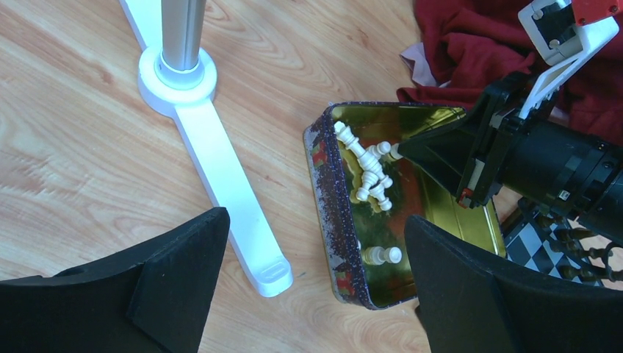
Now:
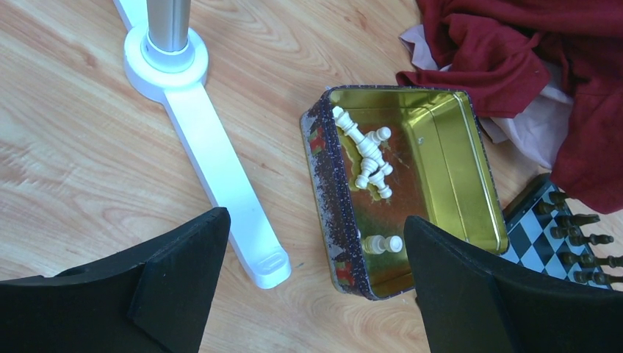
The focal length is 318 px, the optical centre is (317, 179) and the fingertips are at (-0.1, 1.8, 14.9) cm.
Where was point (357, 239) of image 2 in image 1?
[357, 249]
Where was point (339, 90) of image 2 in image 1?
[340, 106]
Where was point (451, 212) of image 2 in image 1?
[450, 224]
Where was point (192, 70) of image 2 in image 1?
[202, 87]
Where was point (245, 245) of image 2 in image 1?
[249, 254]
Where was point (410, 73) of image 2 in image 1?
[410, 90]
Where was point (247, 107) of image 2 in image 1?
[253, 121]
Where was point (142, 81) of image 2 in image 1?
[154, 97]
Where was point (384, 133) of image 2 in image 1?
[384, 147]
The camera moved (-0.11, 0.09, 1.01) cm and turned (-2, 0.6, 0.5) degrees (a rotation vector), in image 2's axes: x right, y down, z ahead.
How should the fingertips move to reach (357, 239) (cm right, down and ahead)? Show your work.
Match in image 1: (357, 249)
Lens distortion: small
Corrected for the turn = (357, 249) rotated by (2, -0.6, -0.5) degrees = (354, 237)
Parallax in x = 354 - 357 = -3 px, too small to triangulate
Depth ≈ 23.2 cm
Right of the camera = (x - centre x) * depth / focal length = (357 - 317) * 23.2 / 318 = 2.9 cm
Down from the camera = (y - centre y) * depth / focal length = (239 - 179) * 23.2 / 318 = 4.4 cm
Offset = (right, down, depth) - fingertips = (2.9, 4.4, 23.2) - (-0.1, 1.8, 14.9) = (3.0, 2.6, 8.3) cm
Between the fingers? no
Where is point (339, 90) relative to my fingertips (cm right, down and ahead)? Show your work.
Match in image 1: (340, 106)
Lens distortion: small
Corrected for the turn = (340, 106) rotated by (2, -0.6, -0.5) degrees = (336, 94)
Parallax in y = 94 - 90 = 4 px, too small to triangulate
Depth ≈ 25.8 cm
Right of the camera = (x - centre x) * depth / focal length = (339 - 317) * 25.8 / 318 = 1.8 cm
Down from the camera = (y - centre y) * depth / focal length = (90 - 179) * 25.8 / 318 = -7.2 cm
Offset = (right, down, depth) - fingertips = (1.8, -7.2, 25.8) - (-0.1, 1.8, 14.9) = (1.9, -9.0, 10.9) cm
Between the fingers? no
